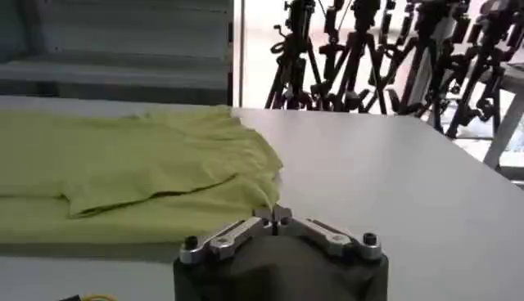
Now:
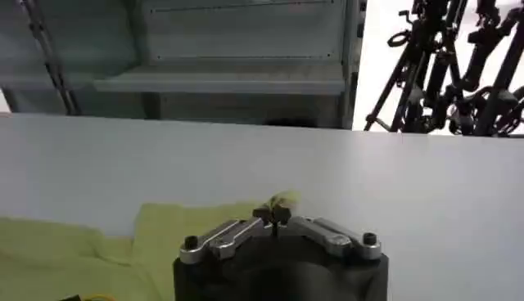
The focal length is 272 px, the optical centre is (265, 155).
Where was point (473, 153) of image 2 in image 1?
[266, 117]
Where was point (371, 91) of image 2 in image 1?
[263, 90]
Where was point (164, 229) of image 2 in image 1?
[37, 154]
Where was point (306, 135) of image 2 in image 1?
[164, 107]
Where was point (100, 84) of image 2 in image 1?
out of view
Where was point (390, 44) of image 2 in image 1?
[272, 51]
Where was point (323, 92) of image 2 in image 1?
[212, 87]
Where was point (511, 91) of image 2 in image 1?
[357, 92]
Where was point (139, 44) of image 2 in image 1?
[32, 33]
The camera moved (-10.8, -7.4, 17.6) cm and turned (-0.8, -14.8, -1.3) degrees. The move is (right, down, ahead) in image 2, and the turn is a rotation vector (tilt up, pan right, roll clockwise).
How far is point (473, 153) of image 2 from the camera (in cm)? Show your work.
Same point in image 1: (266, 117)
Lens distortion: small
Corrected for the turn = (266, 117) rotated by (0.8, 14.8, 1.3) degrees = (339, 113)
Parallax in x = 339 - 473 = -134 px
Pixels from centre = 339 - 265 = 74 px
Depth = (focal length * move right - pixels from centre * move ahead) / parallax = (272 * (-10.8) - 74 * 17.6) / (-134) = (-2937.6 - 1302.4) / (-134) = -4240 / (-134) = 31.6 cm
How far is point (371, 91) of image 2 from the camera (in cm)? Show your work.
Same point in image 1: (263, 90)
Lens distortion: small
Corrected for the turn = (263, 90) rotated by (0.8, 14.8, 1.3) degrees = (336, 85)
Parallax in x = 336 - 371 = -35 px
Pixels from centre = 336 - 265 = 71 px
Depth = (focal length * move right - pixels from centre * move ahead) / parallax = (272 * (-10.8) - 71 * 17.6) / (-35) = (-2937.6 - 1249.6) / (-35) = -4187.2 / (-35) = 119.6 cm
